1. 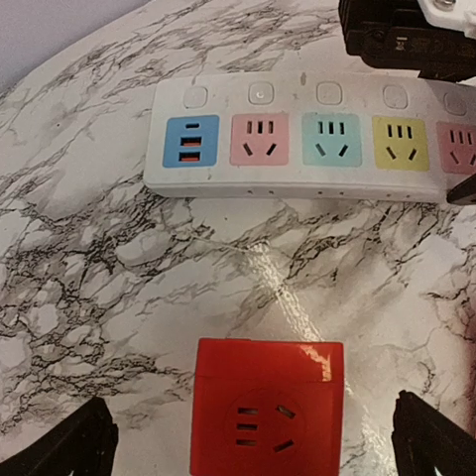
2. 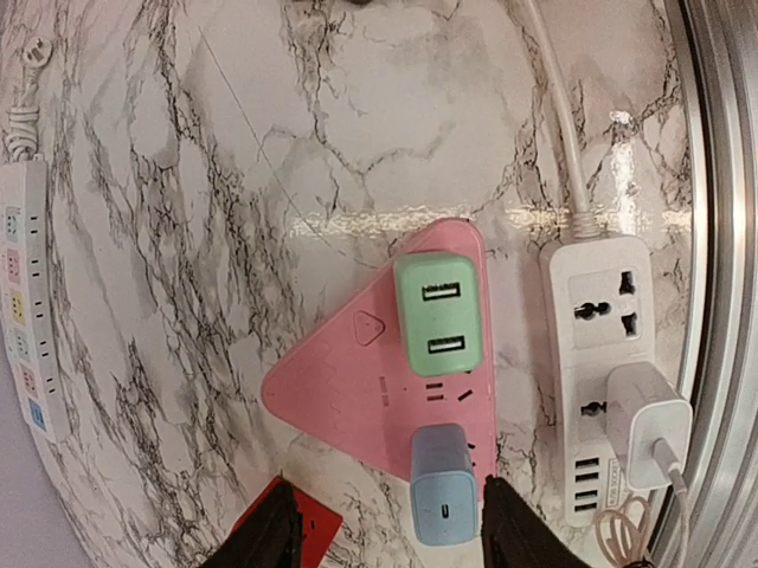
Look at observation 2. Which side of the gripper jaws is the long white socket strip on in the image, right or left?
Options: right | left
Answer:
right
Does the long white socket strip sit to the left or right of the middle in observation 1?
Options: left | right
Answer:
right
